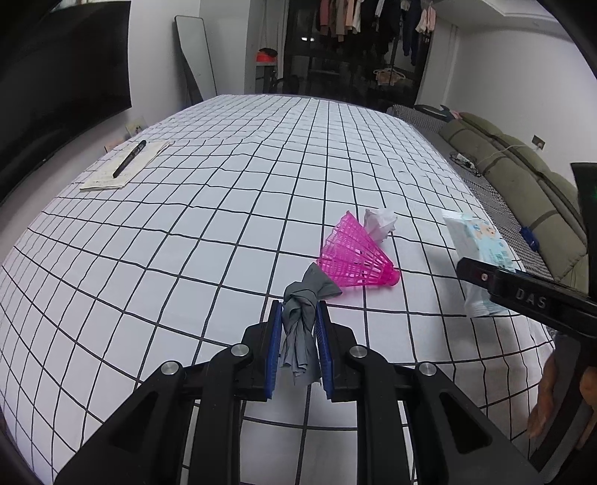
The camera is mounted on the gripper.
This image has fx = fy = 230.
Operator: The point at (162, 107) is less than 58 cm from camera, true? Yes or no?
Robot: no
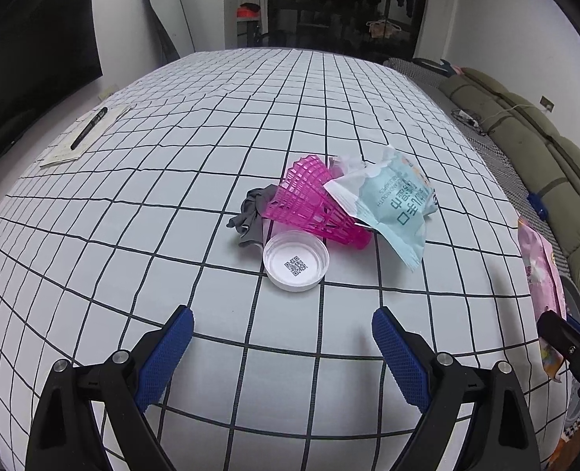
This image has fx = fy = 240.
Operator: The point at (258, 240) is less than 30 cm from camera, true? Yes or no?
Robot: yes
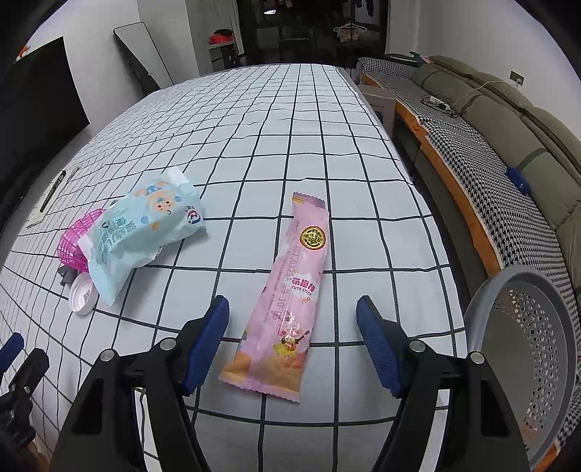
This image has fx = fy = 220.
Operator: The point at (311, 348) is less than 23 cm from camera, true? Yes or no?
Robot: yes
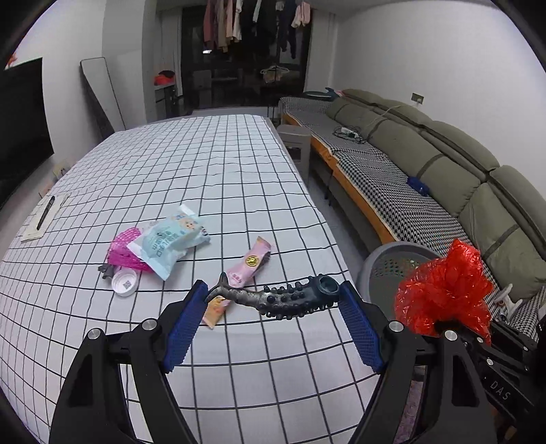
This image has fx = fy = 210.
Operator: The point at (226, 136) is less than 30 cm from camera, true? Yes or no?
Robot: no
